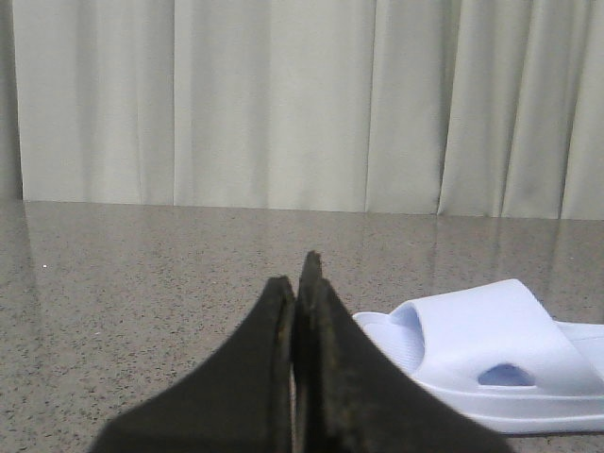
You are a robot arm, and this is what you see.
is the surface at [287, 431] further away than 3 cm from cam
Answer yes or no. yes
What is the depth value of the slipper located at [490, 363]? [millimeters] 266 mm
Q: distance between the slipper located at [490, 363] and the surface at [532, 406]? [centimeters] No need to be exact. 3 cm
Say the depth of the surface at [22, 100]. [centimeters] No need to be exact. 72 cm
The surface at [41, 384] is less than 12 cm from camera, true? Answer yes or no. no
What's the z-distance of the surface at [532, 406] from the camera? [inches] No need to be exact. 10 in
